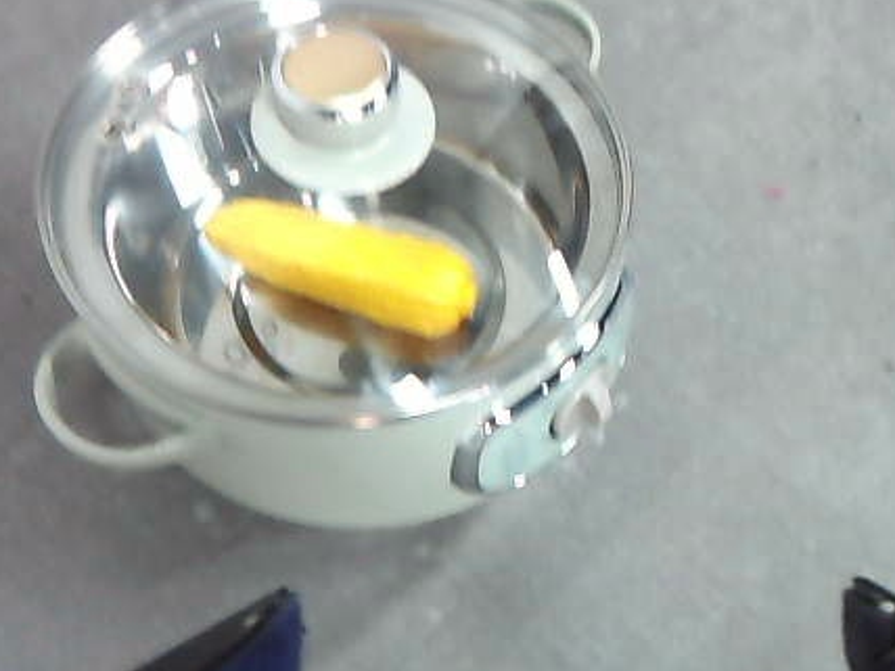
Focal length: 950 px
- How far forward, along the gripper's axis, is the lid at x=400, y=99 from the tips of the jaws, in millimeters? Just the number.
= 277
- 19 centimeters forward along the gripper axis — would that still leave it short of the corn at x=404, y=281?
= Yes
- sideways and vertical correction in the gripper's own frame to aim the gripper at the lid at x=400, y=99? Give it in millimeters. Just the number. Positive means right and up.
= (-67, 60)
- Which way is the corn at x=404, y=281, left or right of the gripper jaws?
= left
